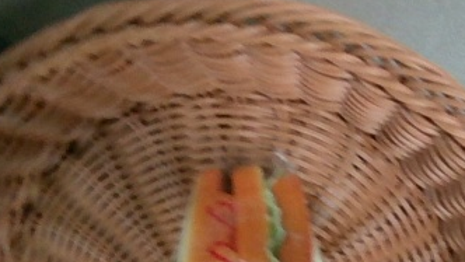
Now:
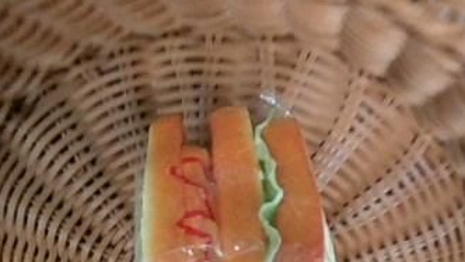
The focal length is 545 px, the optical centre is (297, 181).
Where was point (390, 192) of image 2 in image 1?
[378, 228]
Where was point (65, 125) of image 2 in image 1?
[111, 165]
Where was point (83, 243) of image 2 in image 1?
out of view
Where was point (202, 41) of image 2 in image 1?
[230, 101]
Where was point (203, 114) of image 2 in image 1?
[228, 160]
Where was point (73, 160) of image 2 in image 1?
[117, 195]
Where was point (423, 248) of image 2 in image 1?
out of view
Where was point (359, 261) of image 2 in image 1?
out of view
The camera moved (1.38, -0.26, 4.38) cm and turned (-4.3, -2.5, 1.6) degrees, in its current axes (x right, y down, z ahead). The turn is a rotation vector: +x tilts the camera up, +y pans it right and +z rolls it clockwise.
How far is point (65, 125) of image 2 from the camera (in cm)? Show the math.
In image 1: (111, 165)
Lens distortion: small
Corrected for the turn = (111, 165) rotated by (4.3, 2.5, -1.6) degrees = (135, 129)
Parallax in x = 135 - 65 = 70 px
Pixels from centre = 135 - 297 = -162 px
Depth = (focal length × move right - pixels from centre × move ahead) / parallax = (545 × 1.38 - (-162) × 4.38) / 70 = (752.1 - (-709.56)) / 70 = 1461.66 / 70 = 20.9 cm
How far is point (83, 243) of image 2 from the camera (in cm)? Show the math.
In image 1: out of view, so can't triangulate
Depth by eye ≈ 21.6 cm
